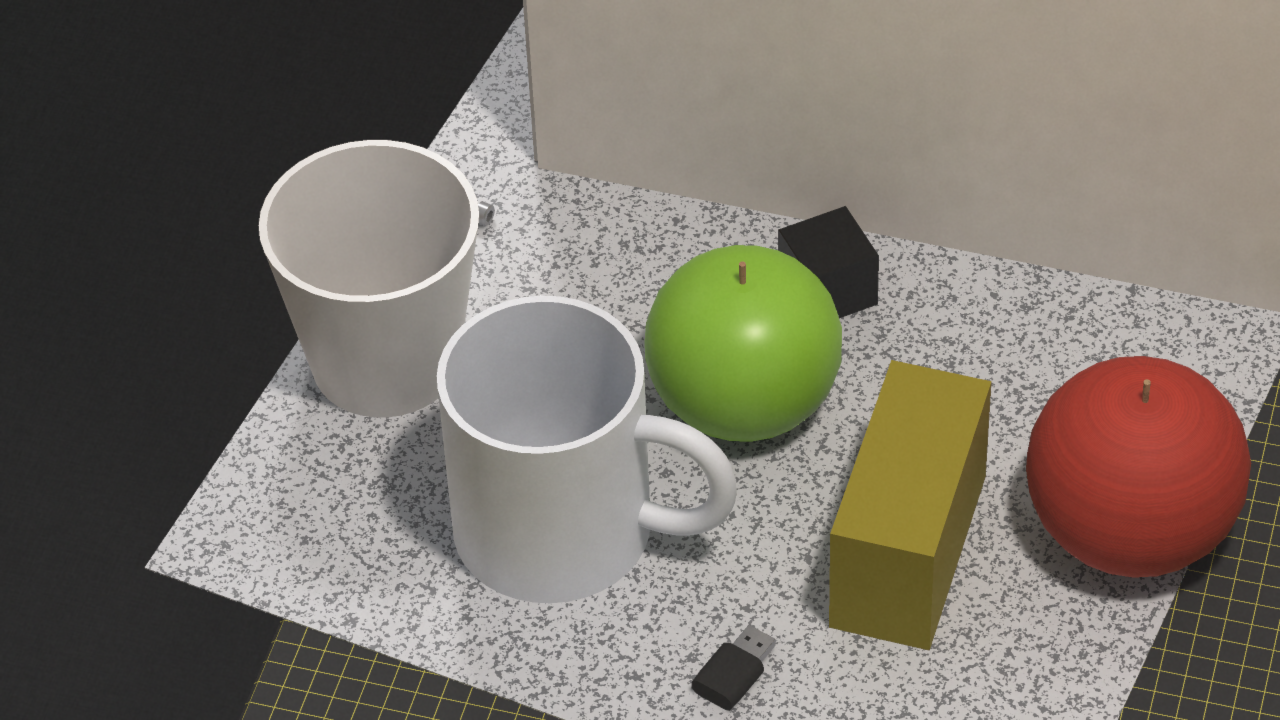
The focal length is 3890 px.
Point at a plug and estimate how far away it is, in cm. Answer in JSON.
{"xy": [733, 668], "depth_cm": 141.7}
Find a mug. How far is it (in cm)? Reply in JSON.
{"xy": [566, 491], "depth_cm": 140.2}
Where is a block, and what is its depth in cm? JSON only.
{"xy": [909, 505], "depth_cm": 140.4}
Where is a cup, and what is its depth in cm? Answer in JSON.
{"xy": [369, 248], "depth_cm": 152.6}
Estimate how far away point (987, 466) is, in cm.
148.7
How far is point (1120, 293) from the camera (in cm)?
154.3
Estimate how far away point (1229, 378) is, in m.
1.512
